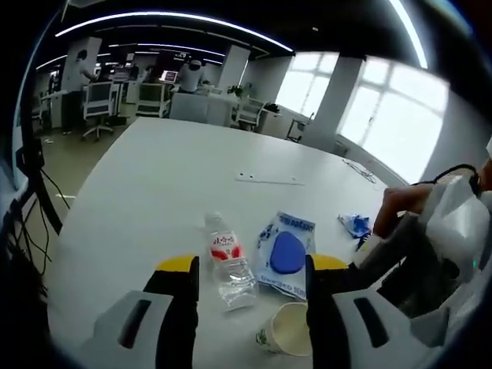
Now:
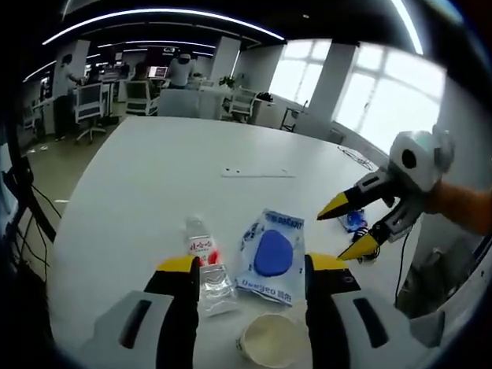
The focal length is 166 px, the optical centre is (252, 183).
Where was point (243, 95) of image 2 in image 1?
[251, 105]
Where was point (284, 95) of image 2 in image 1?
[291, 107]
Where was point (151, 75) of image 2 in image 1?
[162, 78]
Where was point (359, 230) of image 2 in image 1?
[364, 237]
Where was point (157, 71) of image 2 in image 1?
[167, 75]
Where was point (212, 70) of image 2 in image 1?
[221, 78]
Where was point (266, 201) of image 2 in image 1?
[278, 205]
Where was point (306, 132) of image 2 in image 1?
[312, 144]
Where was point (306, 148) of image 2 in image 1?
[313, 159]
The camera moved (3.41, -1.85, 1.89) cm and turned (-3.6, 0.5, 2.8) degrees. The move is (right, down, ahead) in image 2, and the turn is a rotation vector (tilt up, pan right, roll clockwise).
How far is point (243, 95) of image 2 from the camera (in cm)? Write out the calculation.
Same point in image 1: (251, 105)
Lens distortion: too large to triangulate
Depth by eye ~ 293.5 cm
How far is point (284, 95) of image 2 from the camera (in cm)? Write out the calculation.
Same point in image 1: (291, 107)
Lens distortion: too large to triangulate
Depth by eye ~ 367.8 cm
